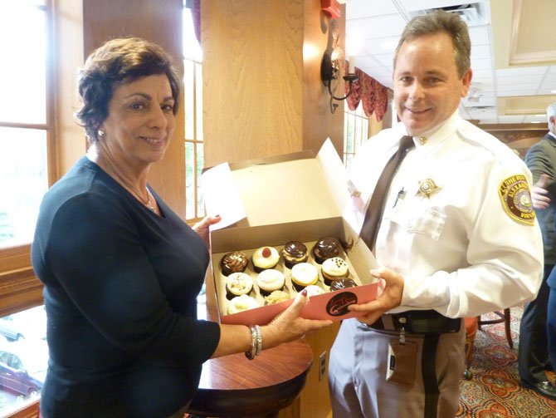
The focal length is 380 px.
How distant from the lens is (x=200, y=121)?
10.3ft

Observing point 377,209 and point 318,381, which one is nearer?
point 377,209

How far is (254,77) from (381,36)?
2.96 metres

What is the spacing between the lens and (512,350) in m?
3.20

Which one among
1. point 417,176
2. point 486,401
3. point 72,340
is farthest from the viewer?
point 486,401

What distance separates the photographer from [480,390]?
8.66 feet

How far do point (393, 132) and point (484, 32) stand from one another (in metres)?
3.61

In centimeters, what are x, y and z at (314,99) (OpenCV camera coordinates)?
(19, -55, 193)

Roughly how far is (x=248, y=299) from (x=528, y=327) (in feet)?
7.47

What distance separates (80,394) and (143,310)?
0.89ft

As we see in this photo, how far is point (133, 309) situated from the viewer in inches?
33.1

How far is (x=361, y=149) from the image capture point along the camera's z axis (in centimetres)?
146

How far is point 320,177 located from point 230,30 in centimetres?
93

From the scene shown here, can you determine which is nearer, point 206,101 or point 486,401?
point 206,101

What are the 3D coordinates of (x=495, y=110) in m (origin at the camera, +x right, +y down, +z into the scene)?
(5.46, -2.46, 9.62)

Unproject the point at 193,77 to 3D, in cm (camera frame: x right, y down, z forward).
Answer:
(-69, -107, 313)

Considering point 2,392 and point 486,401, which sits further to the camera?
point 486,401

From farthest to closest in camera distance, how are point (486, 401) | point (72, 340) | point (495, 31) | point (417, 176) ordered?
point (495, 31) > point (486, 401) > point (417, 176) > point (72, 340)

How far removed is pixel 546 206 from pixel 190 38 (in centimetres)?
277

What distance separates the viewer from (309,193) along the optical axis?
149 centimetres

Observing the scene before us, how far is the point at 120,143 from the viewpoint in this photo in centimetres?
97

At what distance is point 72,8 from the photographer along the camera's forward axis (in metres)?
1.65

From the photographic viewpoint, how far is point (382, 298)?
3.44 ft
